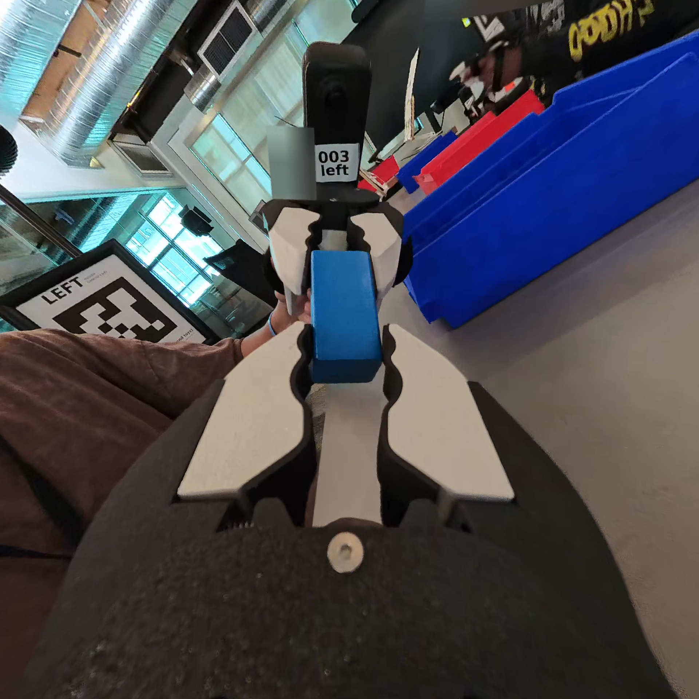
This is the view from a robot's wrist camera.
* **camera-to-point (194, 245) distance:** 4570 mm.
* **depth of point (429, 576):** 47 mm.
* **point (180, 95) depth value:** 3700 mm.
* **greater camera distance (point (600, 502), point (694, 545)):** Point (600, 502).
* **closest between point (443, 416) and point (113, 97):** Point (443, 416).
